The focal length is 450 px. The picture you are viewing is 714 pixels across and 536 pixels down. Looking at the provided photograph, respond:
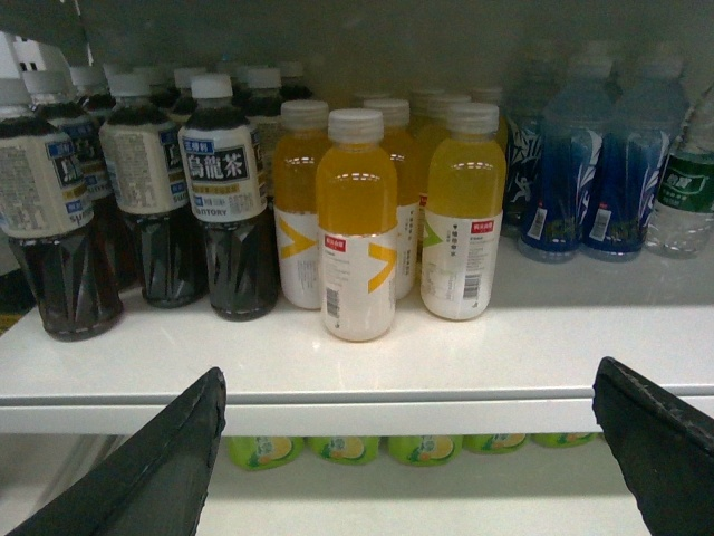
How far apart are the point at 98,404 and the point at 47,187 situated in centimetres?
16.7

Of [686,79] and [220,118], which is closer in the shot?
[220,118]

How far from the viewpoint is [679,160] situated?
19.62 inches

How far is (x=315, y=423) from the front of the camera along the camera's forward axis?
13.16 inches

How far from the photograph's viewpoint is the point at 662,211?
1.705 feet

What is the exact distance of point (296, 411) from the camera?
331 millimetres

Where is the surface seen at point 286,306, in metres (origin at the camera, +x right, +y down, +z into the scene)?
(-0.077, 0.025, 0.431)

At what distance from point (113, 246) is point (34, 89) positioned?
0.466 feet

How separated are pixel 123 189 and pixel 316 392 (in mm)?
233

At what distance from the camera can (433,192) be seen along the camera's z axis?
36.8 centimetres

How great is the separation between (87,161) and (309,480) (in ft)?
1.402

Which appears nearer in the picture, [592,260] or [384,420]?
[384,420]

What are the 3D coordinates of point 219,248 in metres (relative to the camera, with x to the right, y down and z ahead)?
(-0.124, -0.028, 0.373)

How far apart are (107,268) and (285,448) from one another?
30.5 cm

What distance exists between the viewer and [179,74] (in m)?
0.410

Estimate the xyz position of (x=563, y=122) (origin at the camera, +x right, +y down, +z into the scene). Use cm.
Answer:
(20.8, -16.8, 46.4)

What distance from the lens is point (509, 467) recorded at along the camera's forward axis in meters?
0.566

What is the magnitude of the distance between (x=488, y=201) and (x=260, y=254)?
0.198 meters

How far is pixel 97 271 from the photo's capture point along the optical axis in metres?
0.375

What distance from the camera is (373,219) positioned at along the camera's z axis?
0.329 meters

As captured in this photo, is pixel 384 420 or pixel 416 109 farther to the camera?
pixel 416 109
